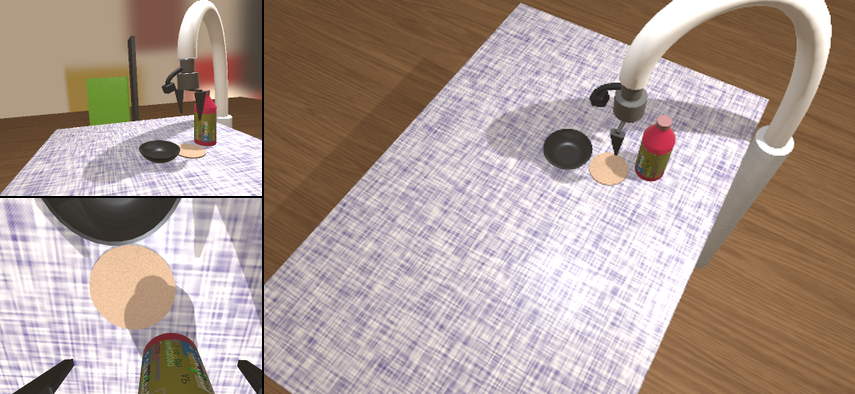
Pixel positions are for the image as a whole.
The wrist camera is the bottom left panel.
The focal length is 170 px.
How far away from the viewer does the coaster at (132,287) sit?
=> 7in from the camera.
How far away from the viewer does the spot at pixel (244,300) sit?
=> 7in from the camera.
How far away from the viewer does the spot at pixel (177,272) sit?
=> 7in from the camera.
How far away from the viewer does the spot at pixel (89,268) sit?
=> 7in from the camera.
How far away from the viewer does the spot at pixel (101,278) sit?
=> 7in from the camera.
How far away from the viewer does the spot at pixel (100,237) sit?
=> 6in from the camera.
